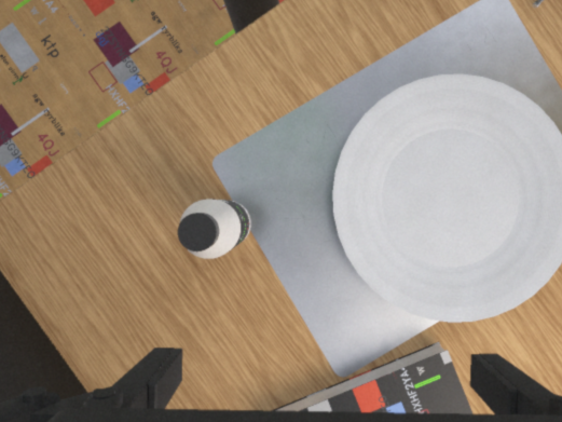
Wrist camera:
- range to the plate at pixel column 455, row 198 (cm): 48.1
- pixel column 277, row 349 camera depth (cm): 49.6
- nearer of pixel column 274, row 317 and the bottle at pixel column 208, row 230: bottle at pixel column 208, row 230
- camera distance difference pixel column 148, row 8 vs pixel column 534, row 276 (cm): 78.4
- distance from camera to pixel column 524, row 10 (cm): 47.8
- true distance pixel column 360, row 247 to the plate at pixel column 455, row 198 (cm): 12.0
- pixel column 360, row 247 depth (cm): 47.3
